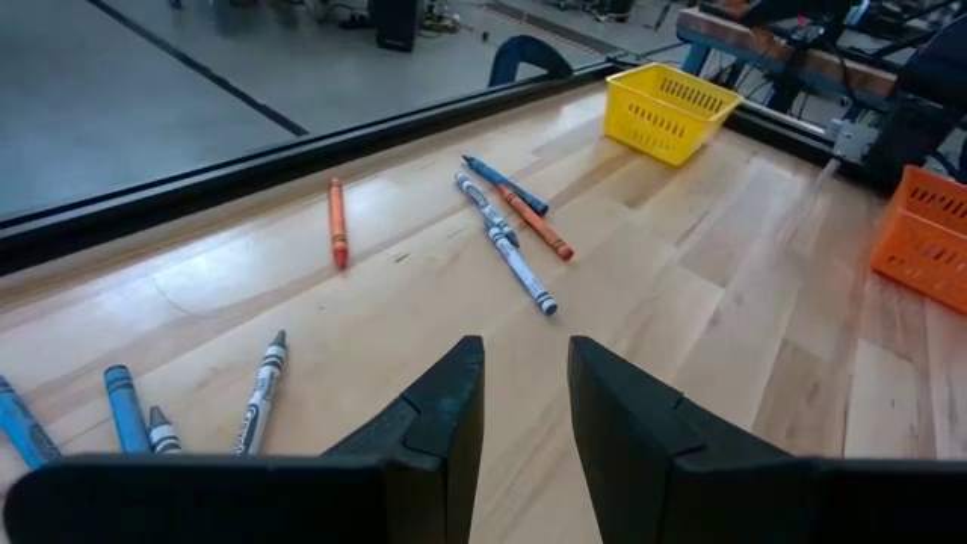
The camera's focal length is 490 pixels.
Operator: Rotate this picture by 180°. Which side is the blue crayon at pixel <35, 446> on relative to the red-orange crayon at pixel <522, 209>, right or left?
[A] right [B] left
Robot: [A]
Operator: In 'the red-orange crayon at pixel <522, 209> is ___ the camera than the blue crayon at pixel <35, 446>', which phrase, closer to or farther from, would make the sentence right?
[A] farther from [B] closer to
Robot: [A]
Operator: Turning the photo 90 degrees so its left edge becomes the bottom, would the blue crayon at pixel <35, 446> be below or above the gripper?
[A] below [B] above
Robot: [A]
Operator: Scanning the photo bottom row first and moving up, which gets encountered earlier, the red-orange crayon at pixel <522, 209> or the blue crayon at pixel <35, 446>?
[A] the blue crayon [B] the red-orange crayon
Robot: [A]
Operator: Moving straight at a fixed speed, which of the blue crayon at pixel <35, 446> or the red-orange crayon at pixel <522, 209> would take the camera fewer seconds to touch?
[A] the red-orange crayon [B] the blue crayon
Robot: [B]
